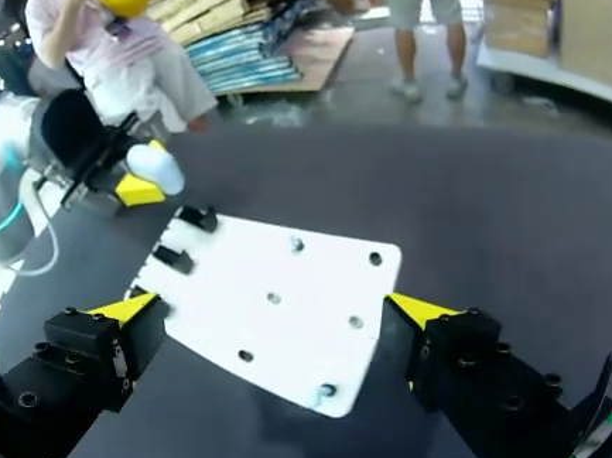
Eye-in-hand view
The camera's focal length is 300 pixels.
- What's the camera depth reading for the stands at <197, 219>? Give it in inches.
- About 13.7 inches.
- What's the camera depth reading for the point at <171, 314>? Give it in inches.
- About 12.0 inches.
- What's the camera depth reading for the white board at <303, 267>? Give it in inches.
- About 11.4 inches.
